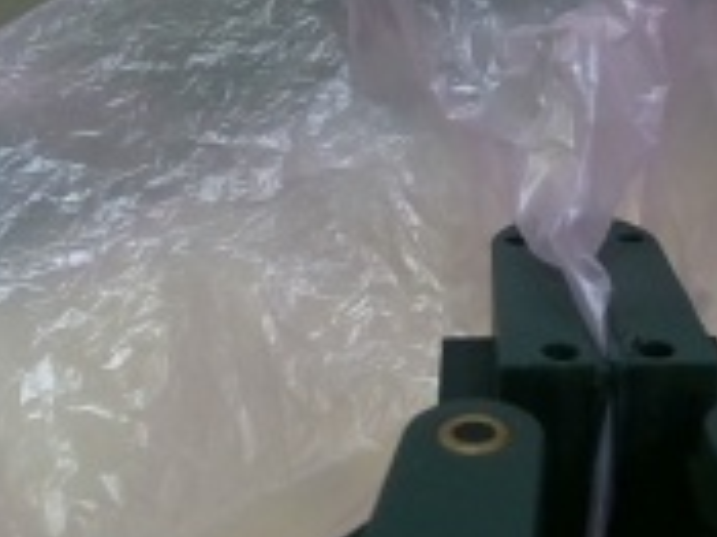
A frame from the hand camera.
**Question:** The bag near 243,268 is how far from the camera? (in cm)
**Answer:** 18.2

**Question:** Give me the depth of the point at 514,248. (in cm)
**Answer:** 11.4

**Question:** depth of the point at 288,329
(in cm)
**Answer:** 17.6

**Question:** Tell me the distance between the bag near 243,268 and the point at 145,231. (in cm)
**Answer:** 2.3

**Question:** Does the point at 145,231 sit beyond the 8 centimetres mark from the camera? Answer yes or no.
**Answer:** yes

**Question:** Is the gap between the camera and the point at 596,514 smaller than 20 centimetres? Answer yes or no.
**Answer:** yes

